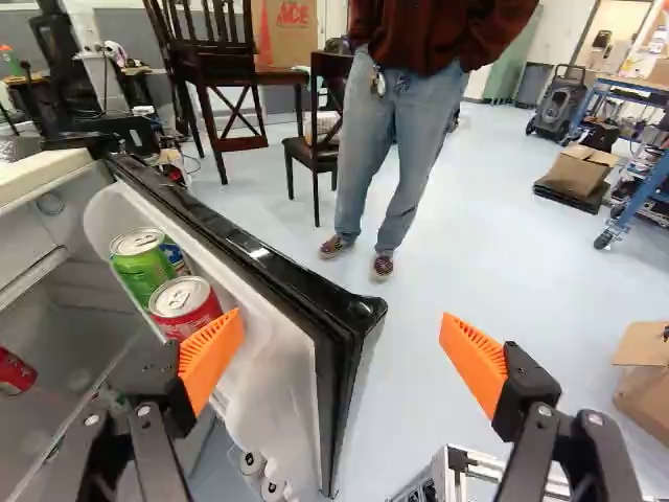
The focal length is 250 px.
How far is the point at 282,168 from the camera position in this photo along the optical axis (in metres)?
2.401

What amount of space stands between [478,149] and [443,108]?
2.732 metres

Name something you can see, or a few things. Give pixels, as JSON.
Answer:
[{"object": "green can", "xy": [143, 273]}, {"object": "open fridge door", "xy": [289, 277]}, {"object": "red can", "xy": [184, 306]}]

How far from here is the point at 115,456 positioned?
0.100m

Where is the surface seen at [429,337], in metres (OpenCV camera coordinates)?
(0.363, 0.329, 1.084)

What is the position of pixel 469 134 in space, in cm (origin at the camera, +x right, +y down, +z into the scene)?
(183.0, -187.4, 365.2)

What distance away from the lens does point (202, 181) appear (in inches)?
83.25

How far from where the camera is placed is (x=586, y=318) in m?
1.188

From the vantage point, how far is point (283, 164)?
2482mm

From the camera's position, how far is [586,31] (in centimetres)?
471.9

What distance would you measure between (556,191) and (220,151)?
2794 millimetres

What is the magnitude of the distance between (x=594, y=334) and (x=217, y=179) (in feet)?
8.840

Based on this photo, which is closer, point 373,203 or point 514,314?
point 514,314

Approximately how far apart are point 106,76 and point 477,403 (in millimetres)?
2443

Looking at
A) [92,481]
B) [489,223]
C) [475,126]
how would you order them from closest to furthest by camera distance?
[92,481] < [489,223] < [475,126]

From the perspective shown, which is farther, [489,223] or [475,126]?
[475,126]

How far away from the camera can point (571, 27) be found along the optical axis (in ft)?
15.906

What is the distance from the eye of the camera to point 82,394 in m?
0.488
